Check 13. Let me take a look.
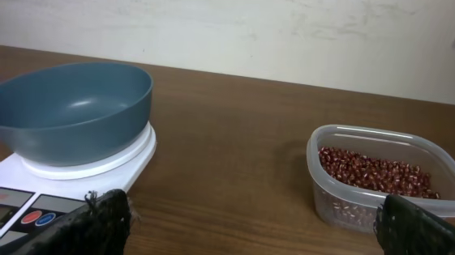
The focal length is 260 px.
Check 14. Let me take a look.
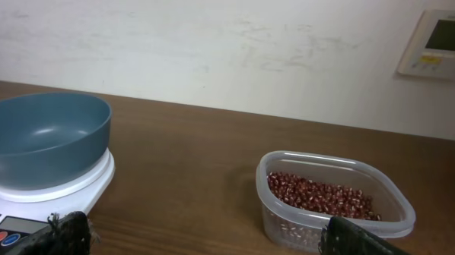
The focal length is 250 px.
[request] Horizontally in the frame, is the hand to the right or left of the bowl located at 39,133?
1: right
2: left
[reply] 1
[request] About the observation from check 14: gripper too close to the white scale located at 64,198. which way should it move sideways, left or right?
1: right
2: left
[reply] 1
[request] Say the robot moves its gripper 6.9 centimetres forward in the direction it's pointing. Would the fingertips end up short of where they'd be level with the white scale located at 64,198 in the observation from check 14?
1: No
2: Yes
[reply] 2
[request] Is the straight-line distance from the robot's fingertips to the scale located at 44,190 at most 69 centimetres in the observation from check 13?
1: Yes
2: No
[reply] 1
